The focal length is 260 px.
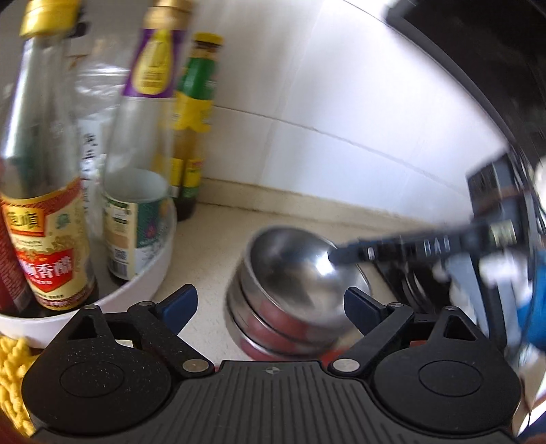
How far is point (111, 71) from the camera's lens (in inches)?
7.20

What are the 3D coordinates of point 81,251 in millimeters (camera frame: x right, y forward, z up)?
(-151, 157, -16)

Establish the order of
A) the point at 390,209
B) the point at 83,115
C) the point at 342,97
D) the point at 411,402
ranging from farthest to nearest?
the point at 390,209 > the point at 342,97 > the point at 83,115 > the point at 411,402

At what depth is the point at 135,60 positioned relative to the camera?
0.14 m

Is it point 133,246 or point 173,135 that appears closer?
point 133,246

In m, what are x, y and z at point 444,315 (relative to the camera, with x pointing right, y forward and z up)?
(0.066, 0.078, -0.032)

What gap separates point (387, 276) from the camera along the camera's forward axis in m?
0.40

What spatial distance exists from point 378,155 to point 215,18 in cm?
41.8

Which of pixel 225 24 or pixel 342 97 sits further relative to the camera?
pixel 342 97

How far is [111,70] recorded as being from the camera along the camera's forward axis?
182mm

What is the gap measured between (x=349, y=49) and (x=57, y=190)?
47.2 centimetres

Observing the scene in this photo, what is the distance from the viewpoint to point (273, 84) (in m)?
0.38

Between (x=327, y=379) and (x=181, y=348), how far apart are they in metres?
0.04

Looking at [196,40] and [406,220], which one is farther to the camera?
[406,220]

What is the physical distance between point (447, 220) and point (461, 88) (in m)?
0.42

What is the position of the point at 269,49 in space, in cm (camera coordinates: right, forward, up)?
(-0.8, 33.8, 29.7)

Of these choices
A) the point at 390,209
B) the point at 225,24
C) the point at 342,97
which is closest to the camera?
the point at 225,24

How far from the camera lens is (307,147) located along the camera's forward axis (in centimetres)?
45.5

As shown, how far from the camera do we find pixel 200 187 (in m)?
0.44

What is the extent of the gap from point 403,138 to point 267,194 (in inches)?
12.97

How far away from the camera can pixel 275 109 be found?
0.40m

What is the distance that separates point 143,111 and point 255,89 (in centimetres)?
26.5

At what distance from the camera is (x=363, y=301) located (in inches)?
4.46
